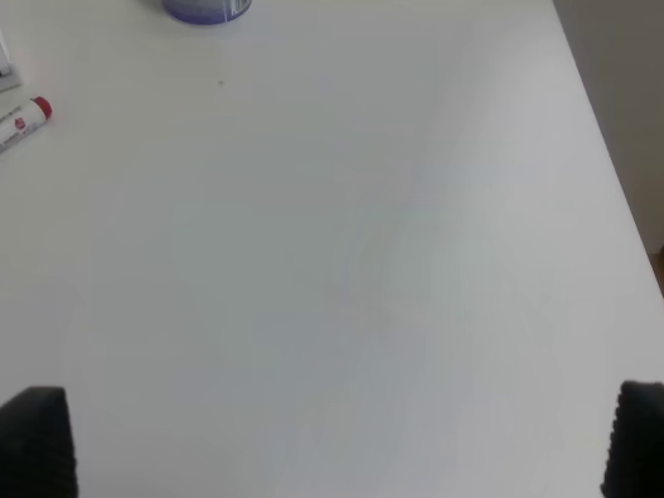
distance from camera to the surface at <590, 411> - 35 centimetres
the surface at <158, 334> z distance from camera - 38 centimetres
the surface at <494, 111> depth from viewpoint - 47 centimetres
